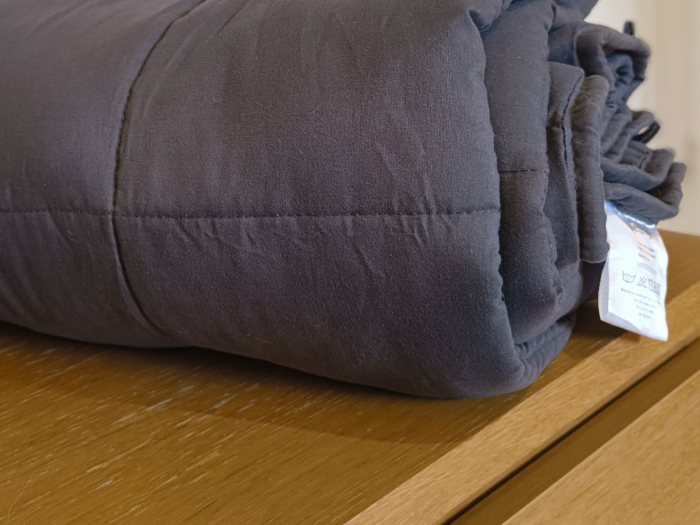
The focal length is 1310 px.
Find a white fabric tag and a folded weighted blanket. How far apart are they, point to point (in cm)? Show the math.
White fabric tag: pixel (634, 277), depth ≈ 65.2 cm
Folded weighted blanket: pixel (234, 151), depth ≈ 59.9 cm
Difference across the image ≈ 21.1 cm
Depth difference = 65.2 - 59.9 = 5.3 cm
Straight-line distance = sqrt(difference across the image^2 + depth difference^2) = sqrt(21.1^2 + 5.3^2) = 21.8 cm
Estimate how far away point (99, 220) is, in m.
0.637
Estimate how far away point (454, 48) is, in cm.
57.1
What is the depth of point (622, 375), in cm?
65.4
